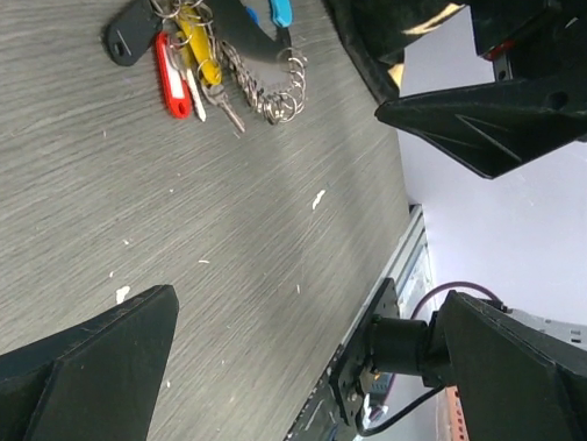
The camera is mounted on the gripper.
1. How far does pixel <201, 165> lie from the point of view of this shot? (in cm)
29.7 cm
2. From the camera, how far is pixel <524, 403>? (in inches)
3.5 in
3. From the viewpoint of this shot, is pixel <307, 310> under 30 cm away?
No
